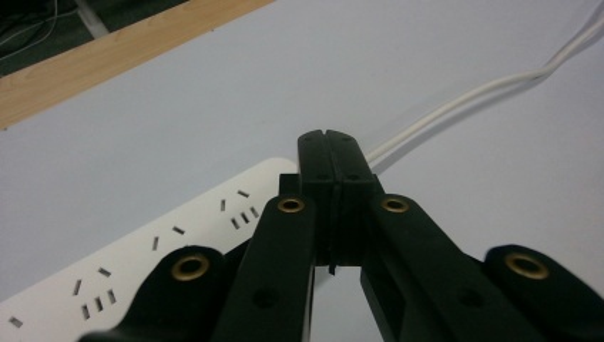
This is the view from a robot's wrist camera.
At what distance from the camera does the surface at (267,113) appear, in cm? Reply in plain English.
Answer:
The surface at (267,113) appears at a camera distance of 26.7 cm.
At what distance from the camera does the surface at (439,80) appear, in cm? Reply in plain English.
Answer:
The surface at (439,80) appears at a camera distance of 29.2 cm.
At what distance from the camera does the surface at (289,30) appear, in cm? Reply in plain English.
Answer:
The surface at (289,30) appears at a camera distance of 33.1 cm.
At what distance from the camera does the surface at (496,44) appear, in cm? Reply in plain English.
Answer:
The surface at (496,44) appears at a camera distance of 32.2 cm.
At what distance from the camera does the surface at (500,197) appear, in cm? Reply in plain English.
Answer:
The surface at (500,197) appears at a camera distance of 22.6 cm.
